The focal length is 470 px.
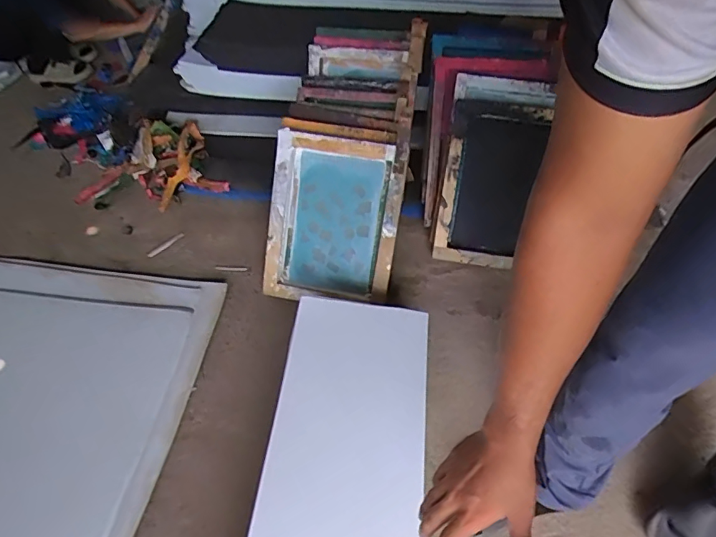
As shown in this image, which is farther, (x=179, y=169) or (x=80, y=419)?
(x=179, y=169)

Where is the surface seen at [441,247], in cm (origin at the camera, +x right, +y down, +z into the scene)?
(21.6, -5.6, 122.3)

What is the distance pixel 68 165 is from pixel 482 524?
58.40 inches

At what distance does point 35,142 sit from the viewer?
4.699 feet

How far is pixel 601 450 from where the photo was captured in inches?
29.33

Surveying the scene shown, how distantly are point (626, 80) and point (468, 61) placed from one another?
3.280 ft

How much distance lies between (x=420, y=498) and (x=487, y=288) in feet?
1.827

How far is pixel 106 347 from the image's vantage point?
1.110 m

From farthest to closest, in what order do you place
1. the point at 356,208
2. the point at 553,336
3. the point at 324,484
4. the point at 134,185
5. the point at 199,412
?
the point at 134,185
the point at 356,208
the point at 199,412
the point at 324,484
the point at 553,336

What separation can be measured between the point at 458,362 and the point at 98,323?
854mm

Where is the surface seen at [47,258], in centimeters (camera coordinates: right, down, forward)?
(-79.1, -2.5, 120.4)

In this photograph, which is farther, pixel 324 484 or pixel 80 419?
pixel 80 419

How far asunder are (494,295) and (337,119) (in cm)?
59.1

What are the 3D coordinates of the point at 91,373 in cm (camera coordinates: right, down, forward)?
(-60.8, 23.9, 108.0)

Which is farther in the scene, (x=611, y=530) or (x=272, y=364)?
(x=272, y=364)

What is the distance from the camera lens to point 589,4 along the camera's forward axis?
277 millimetres

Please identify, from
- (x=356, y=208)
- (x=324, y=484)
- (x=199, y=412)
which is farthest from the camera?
(x=356, y=208)

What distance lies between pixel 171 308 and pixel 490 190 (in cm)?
84.9

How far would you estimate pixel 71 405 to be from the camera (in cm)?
104.5

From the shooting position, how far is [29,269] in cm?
117.6

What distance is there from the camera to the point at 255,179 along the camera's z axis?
4.682 feet

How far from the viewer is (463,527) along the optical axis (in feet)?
1.638

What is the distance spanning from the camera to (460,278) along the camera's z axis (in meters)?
1.239
